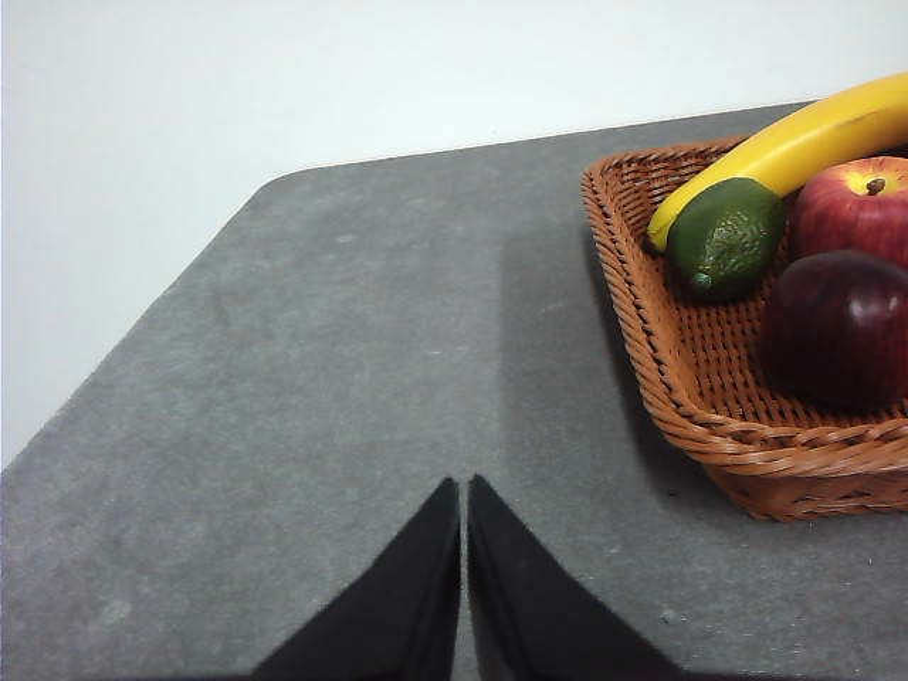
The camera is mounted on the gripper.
1. Which one's further back, the banana or the woven basket? Answer in a sentence.
Of the banana and the woven basket, the more remote from the camera is the banana.
2. How much jaw opening does the green fruit require (cm)? Answer in a sentence.
The true width of the green fruit is 5.2 cm.
